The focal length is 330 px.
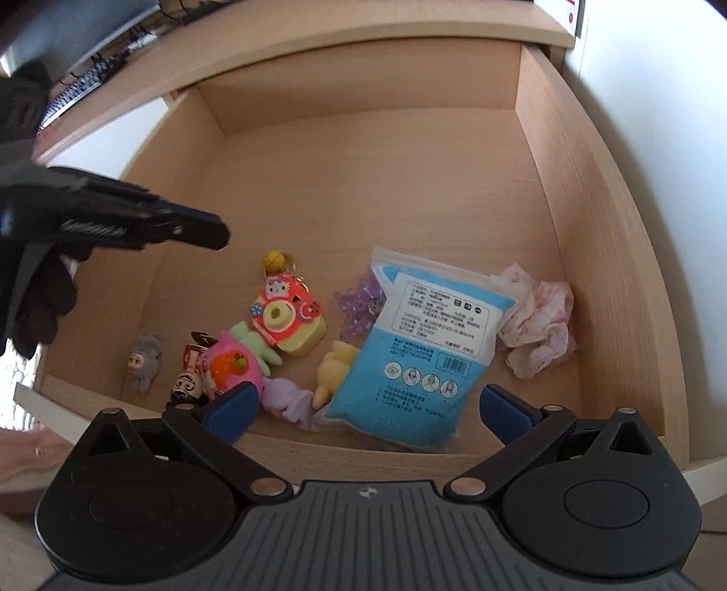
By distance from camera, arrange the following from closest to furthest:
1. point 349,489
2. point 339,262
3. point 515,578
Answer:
point 515,578 < point 349,489 < point 339,262

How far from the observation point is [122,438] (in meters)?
0.06

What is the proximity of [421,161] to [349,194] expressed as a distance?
85 millimetres

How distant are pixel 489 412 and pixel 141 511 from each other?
0.11 m

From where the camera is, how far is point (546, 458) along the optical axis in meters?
0.07

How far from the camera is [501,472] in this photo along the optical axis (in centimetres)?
6.2

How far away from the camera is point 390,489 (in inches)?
2.30

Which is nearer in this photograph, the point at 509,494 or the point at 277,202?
the point at 509,494

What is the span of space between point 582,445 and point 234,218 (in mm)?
357

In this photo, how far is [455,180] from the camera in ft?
1.02

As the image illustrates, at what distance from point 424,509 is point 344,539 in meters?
0.02

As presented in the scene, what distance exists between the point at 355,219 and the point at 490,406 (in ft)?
0.77

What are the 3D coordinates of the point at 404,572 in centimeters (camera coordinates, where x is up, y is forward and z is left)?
(-3.9, 3.9, -0.5)

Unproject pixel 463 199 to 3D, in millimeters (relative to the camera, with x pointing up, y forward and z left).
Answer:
(103, 300, -87)

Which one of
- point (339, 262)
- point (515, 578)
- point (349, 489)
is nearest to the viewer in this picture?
point (515, 578)

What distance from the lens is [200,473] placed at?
5.7 centimetres

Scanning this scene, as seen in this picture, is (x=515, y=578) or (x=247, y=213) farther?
(x=247, y=213)

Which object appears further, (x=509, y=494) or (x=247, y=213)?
(x=247, y=213)

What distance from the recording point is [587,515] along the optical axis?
4.4 cm

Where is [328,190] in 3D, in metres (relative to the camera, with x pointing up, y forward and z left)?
(0.121, 0.330, 0.042)

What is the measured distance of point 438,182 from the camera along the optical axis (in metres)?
0.31

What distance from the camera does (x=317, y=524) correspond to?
48 millimetres
